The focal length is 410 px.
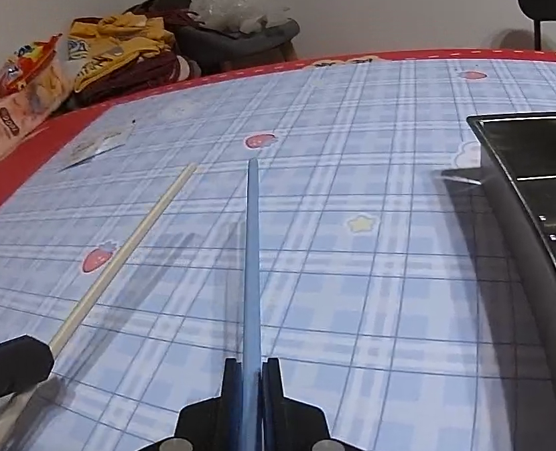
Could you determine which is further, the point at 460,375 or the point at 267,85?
the point at 267,85

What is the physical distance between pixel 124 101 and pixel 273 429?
23.92 inches

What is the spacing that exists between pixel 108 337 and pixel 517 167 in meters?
0.250

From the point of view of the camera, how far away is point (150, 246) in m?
0.255

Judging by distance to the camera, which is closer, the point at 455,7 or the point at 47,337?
the point at 47,337

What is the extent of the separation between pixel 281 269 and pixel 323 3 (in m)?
1.102

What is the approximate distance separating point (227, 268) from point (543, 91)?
32.1cm

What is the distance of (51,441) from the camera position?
15.2 cm

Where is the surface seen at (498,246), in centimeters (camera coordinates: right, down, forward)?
(11.0, 0.8, 18.5)

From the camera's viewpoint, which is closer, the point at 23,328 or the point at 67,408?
the point at 67,408

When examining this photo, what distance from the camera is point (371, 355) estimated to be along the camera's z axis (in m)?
0.157

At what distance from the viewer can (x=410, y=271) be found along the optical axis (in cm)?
18.7

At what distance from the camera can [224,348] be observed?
17.8 cm

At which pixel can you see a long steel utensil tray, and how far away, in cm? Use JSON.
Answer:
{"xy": [539, 233], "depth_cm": 13.0}

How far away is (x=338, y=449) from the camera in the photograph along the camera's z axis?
3.01 inches

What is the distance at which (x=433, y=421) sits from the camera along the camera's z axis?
12.7 centimetres

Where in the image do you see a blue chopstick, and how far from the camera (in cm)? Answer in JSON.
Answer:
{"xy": [251, 253], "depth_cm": 16.5}

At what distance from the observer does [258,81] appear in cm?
47.4

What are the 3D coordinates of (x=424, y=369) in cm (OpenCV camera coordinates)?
(5.7, 5.4, 14.6)
